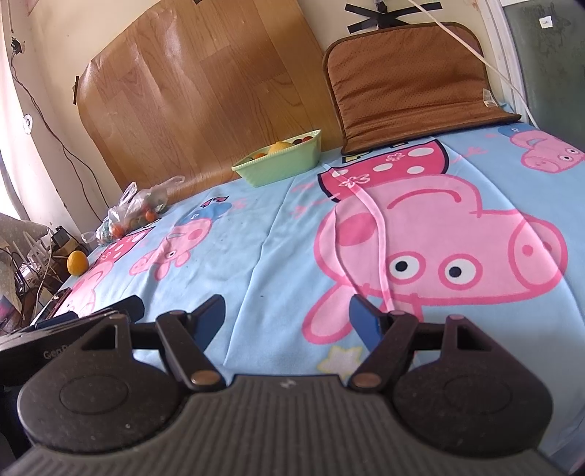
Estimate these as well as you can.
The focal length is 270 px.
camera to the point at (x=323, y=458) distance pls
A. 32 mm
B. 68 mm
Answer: A
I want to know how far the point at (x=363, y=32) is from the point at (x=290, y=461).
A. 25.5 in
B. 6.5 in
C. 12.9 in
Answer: A
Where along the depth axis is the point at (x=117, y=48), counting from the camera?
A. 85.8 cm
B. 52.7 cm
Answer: B
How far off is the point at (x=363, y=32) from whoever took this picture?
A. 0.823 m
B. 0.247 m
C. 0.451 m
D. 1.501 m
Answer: C
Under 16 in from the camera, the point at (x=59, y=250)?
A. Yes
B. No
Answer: B
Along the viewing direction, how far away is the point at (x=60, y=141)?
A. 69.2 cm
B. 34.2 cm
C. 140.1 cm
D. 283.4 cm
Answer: A
